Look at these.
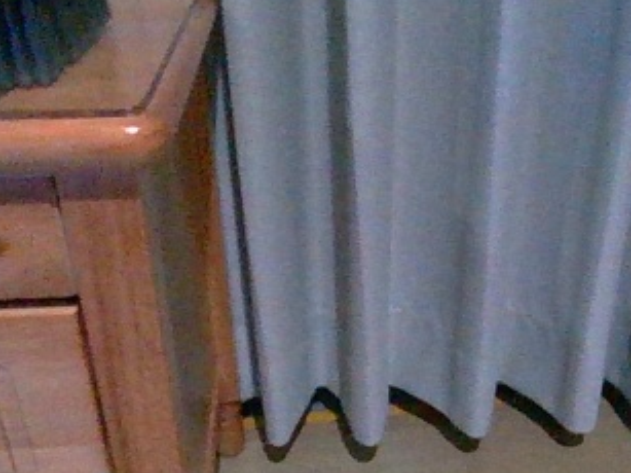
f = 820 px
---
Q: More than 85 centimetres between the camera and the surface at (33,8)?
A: no
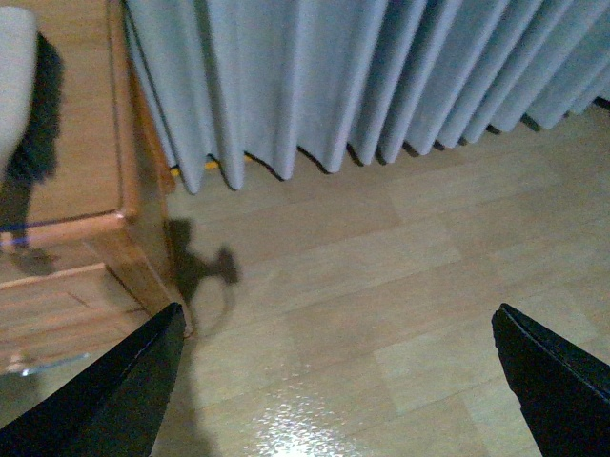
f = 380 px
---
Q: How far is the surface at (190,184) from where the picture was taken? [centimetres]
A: The surface at (190,184) sits about 87.1 centimetres away.
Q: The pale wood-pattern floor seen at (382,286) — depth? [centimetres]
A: It's about 80.9 centimetres away.
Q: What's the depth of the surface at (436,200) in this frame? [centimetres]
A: I'd estimate 96.5 centimetres.
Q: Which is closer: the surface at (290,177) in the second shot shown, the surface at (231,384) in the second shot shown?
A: The surface at (231,384) in the second shot shown is in front.
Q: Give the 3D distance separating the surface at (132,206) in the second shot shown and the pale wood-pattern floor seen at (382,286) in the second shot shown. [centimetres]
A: Roughly 59.1 centimetres in a straight line.
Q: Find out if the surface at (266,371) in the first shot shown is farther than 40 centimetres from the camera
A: yes
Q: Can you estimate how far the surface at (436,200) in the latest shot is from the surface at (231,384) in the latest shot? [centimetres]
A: They're about 65.2 centimetres apart.
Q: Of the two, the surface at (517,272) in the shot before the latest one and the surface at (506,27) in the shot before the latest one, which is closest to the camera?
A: Looks like the surface at (506,27) in the shot before the latest one.
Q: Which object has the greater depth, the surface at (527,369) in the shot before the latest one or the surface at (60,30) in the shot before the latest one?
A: The surface at (527,369) in the shot before the latest one.
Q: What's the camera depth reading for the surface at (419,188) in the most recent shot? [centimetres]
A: Estimated at 98.8 centimetres.
